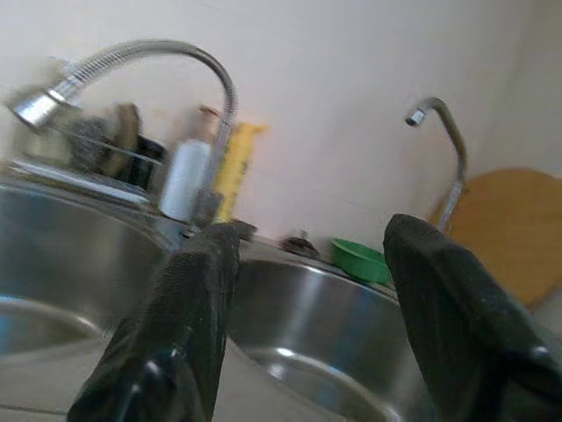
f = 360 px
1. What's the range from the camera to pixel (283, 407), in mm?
Roughly 233 mm.
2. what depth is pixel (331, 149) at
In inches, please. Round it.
Roughly 28 in.
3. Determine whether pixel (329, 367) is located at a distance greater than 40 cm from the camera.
Yes.
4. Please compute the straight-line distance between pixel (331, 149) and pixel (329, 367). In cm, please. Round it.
Roughly 40 cm.
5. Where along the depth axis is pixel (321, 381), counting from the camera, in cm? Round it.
Roughly 57 cm.
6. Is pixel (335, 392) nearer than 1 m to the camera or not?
Yes.
